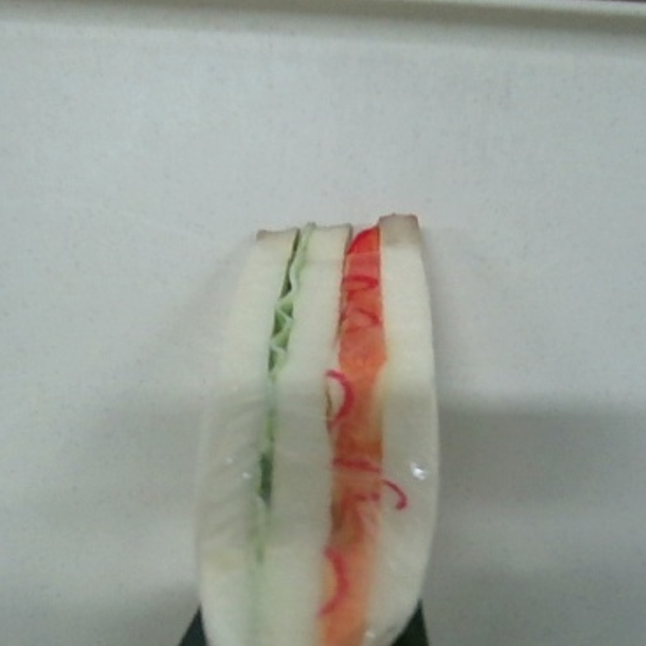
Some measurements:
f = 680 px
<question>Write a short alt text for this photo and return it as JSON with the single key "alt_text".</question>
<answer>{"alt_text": "A wrapped white-bread sandwich with green and orange-red fillings against a plain off-white surface"}</answer>
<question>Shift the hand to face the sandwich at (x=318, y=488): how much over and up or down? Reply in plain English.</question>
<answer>3 millimetres to the right and 41 millimetres up in the tool frame.</answer>
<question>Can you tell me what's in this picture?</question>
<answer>The picture shows a sandwich in clear wrapping, with layers of white bread and green and orange-red fillings, in front of a pale surface, with dark gripper tips just visible at the bottom.</answer>
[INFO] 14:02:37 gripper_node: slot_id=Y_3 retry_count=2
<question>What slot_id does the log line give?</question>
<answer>Y_3</answer>
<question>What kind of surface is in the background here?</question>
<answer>It is a plain, smooth off-white surface with a raised edge along the top.</answer>
